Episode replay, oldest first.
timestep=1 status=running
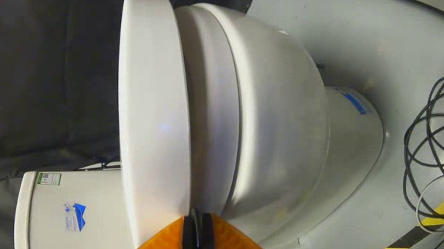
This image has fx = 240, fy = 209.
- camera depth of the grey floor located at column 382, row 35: 36.5 centimeters
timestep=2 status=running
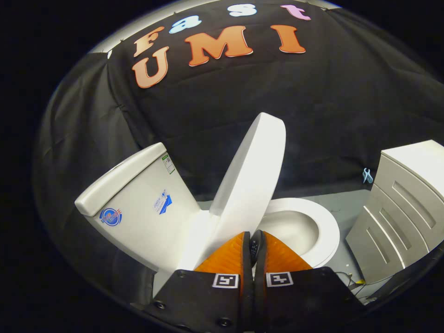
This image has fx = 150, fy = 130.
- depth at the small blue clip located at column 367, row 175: 86.0 centimeters
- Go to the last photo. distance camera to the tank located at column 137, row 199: 34.9 centimeters
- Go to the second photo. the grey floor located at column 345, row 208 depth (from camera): 80.5 centimeters
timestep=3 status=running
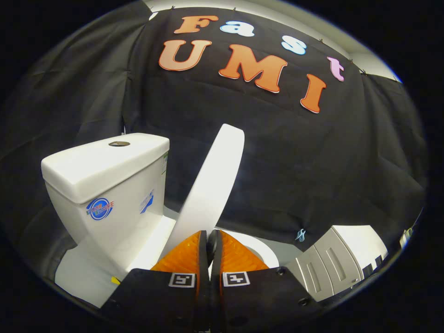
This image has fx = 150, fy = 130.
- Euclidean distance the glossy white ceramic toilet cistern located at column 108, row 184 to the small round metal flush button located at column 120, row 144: 14.4 centimeters
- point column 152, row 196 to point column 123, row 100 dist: 102.2 centimeters
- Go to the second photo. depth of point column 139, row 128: 115.4 centimeters
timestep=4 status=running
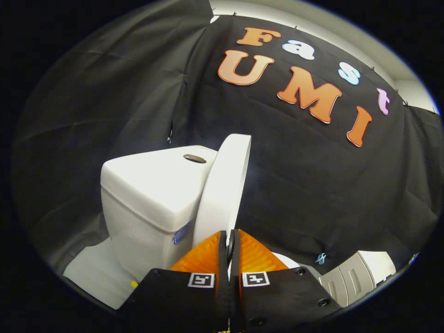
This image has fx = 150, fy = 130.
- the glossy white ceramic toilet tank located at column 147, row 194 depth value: 14.6 centimeters
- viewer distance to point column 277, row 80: 85.1 centimeters
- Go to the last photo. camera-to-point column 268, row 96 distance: 90.3 centimeters
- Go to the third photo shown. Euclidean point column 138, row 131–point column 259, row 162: 97.4 centimeters
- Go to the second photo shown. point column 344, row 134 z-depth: 79.2 centimeters
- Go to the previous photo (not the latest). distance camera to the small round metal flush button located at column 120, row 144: 28.4 centimeters
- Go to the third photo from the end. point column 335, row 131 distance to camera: 80.6 centimeters
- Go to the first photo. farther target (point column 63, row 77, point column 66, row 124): point column 66, row 124
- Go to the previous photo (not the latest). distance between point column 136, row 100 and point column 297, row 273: 176.5 centimeters
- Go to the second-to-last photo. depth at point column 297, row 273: 57.0 centimeters
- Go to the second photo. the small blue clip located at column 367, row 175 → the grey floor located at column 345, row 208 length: 45.5 centimeters
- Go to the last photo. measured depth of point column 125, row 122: 83.6 centimeters
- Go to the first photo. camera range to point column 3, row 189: 98.3 centimeters
